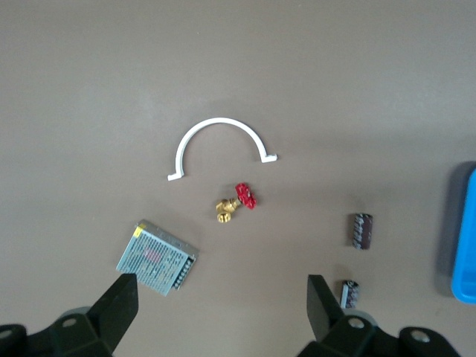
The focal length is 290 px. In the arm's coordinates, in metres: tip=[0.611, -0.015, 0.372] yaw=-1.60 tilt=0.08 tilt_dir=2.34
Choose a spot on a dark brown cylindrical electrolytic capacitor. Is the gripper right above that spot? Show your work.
Dark brown cylindrical electrolytic capacitor: at (362, 221)
Where the gripper would land: (246, 187)
Error right in the picture: about 0.206 m
Error up in the picture: about -0.064 m
Picture right, in the arm's axes = (cos(yaw), sin(yaw)) = (cos(-1.60), sin(-1.60)) = (-0.029, -1.000)
Picture up, in the arm's axes = (-sin(yaw), cos(yaw)) = (1.000, -0.029)
Move = error right * picture right + error up * picture up = 0.206 * (-0.029, -1.000) + (-0.064) * (1.000, -0.029) = (-0.070, -0.204) m
New position = tip + move = (0.611, -0.015) + (-0.070, -0.204) = (0.541, -0.219) m
Distance to move = sqrt((-0.070)^2 + (-0.204)^2) = 0.216 m
Lined up (within 0.02 m)? 0.216 >= 0.02, so no
